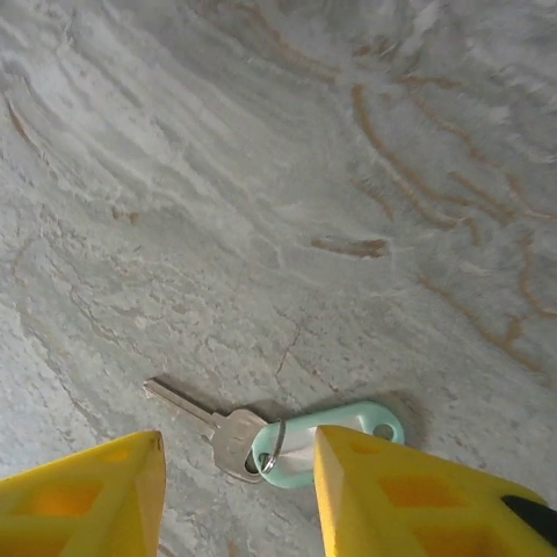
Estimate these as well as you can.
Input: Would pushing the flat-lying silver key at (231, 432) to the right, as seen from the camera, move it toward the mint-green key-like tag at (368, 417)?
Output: yes
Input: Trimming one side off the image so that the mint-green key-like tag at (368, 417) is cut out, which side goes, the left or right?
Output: right
